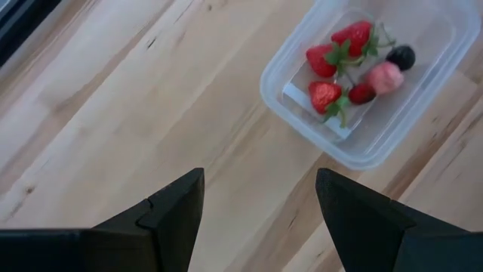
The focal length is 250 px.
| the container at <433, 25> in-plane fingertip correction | 7 inches right, then 3 inches up |
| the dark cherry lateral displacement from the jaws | 6 inches right |
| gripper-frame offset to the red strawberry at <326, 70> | 3 inches right, then 1 inch up, then 6 inches forward |
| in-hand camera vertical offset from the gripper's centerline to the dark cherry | 2 inches up |
